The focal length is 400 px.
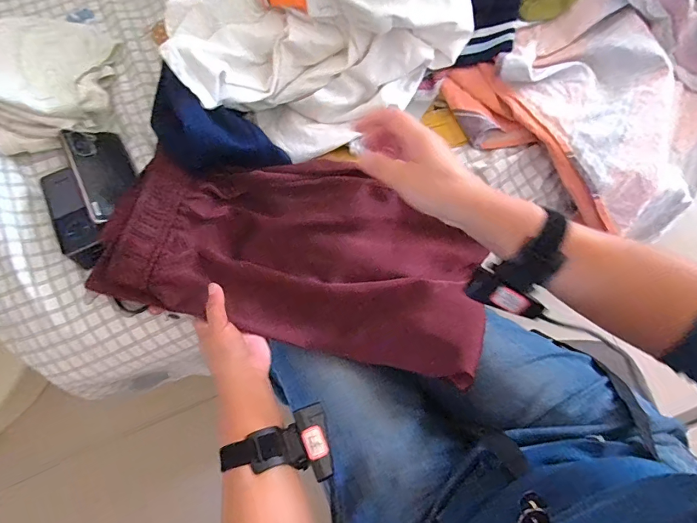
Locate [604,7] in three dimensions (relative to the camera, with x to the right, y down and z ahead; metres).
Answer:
(0.326, -0.323, 0.512)

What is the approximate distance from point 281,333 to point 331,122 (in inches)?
11.45

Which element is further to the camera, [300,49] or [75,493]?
[75,493]

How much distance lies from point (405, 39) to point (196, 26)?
0.251m

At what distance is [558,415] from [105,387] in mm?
622

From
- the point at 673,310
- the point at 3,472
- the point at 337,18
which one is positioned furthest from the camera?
the point at 3,472

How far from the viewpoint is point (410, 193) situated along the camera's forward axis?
0.361 meters

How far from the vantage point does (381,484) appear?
47.0 cm

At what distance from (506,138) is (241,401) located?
0.479 meters

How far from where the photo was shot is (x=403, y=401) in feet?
1.664

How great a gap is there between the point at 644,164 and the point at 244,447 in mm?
560

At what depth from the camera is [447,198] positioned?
1.137 ft

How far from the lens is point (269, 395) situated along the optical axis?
0.422 m

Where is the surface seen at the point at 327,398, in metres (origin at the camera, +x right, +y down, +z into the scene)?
(-0.027, 0.172, 0.507)

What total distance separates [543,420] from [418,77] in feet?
1.495

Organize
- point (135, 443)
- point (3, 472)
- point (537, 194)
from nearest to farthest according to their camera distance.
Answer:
1. point (537, 194)
2. point (3, 472)
3. point (135, 443)

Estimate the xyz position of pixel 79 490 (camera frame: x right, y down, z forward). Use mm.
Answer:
(-742, 632, 1111)

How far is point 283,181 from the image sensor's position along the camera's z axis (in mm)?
515

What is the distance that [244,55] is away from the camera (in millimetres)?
495

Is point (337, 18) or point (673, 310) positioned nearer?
point (673, 310)

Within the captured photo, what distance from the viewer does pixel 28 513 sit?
1.019m

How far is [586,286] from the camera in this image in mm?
331

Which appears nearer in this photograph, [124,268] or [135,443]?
[124,268]
